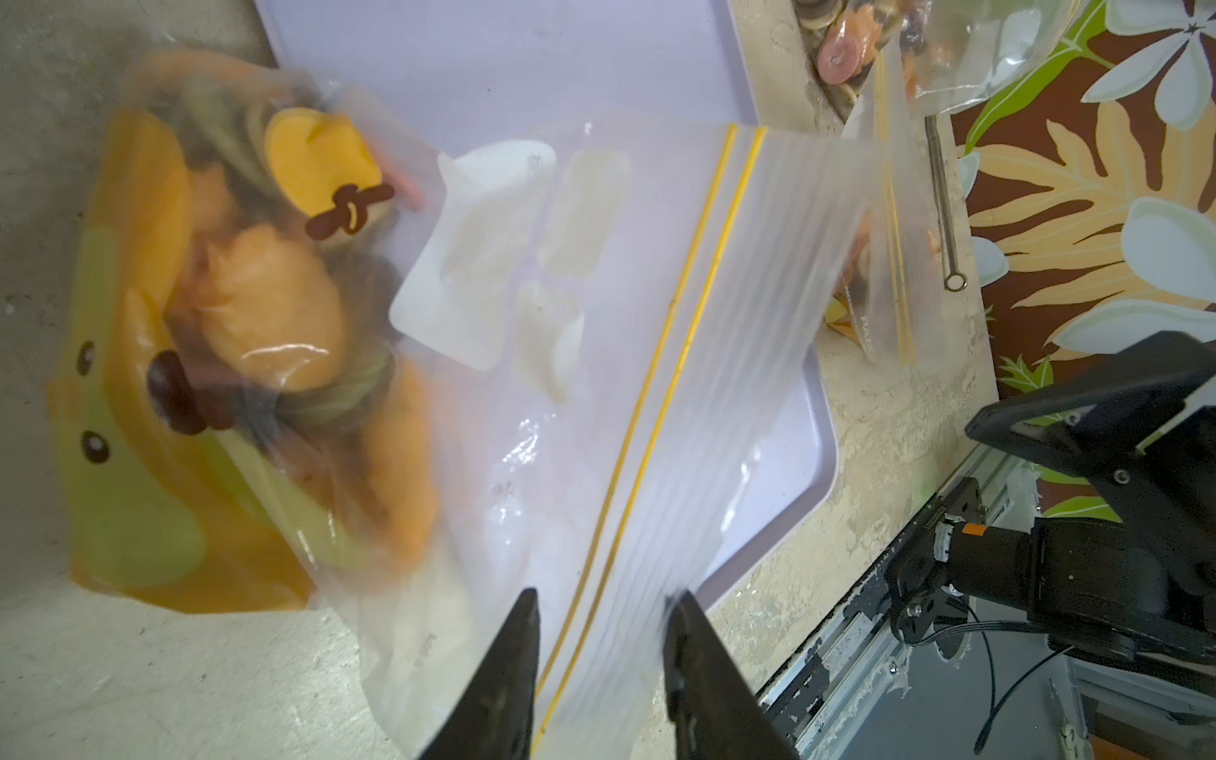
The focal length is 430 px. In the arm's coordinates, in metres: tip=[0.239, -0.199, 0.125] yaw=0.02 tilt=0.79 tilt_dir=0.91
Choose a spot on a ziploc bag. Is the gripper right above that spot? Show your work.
Ziploc bag: at (888, 291)
Where the gripper would land: (470, 524)
Error right in the picture ≈ 0.246 m
Error up in the picture ≈ 0.121 m
Picture right, in the arm's axes = (cos(yaw), sin(yaw)) = (cos(0.02), sin(0.02)) = (1.000, 0.020)
Picture up, in the arm's axes = (-sin(yaw), cos(yaw)) = (-0.020, 1.000)
Move = error right * picture right + error up * picture up = 0.246 * (1.000, 0.020) + 0.121 * (-0.020, 1.000) = (0.244, 0.126) m
New position = tip + move = (0.239, -0.199) + (0.244, 0.126) = (0.483, -0.073) m
Length of the move = sqrt(0.244^2 + 0.126^2) = 0.275 m
Lined up (within 0.02 m)? 0.275 >= 0.02, so no
